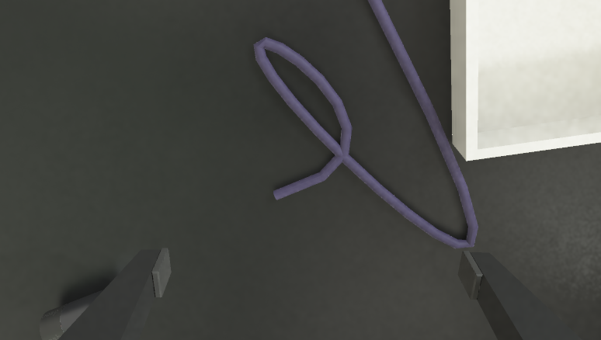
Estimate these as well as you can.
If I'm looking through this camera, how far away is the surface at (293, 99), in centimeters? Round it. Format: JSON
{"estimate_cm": 26}
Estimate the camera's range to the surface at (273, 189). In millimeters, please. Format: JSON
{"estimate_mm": 287}
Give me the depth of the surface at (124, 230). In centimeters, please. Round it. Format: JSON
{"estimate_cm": 30}
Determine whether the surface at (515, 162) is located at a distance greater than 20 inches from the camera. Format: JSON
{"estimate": false}
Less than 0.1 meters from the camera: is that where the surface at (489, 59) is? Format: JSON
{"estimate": false}
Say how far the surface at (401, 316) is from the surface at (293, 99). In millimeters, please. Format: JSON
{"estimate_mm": 175}
